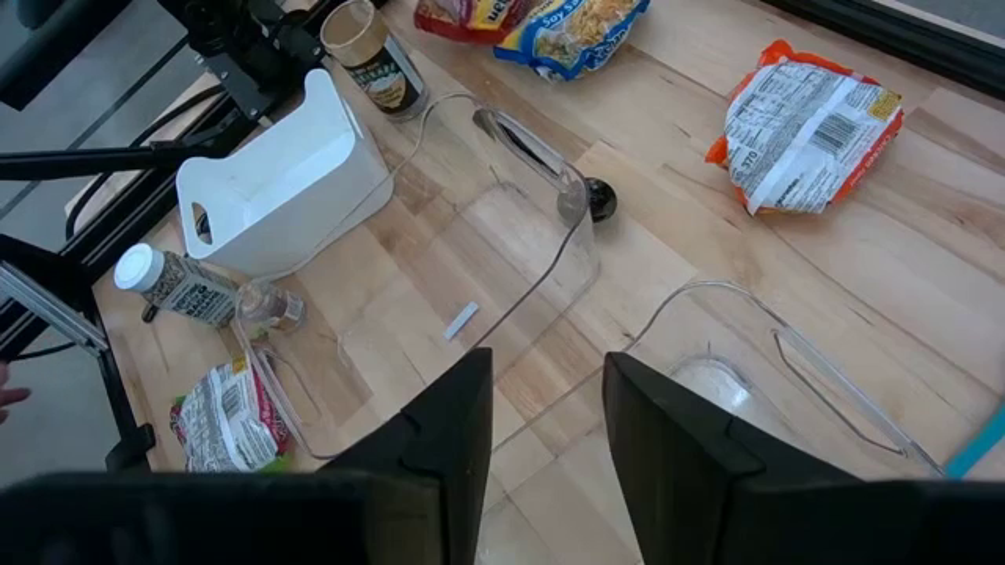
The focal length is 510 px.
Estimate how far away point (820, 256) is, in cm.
36.1
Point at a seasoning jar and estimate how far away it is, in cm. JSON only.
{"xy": [179, 287], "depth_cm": 47.6}
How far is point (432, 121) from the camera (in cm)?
54.1
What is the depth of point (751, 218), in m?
0.39
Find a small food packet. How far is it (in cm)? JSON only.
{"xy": [814, 118], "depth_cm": 35.8}
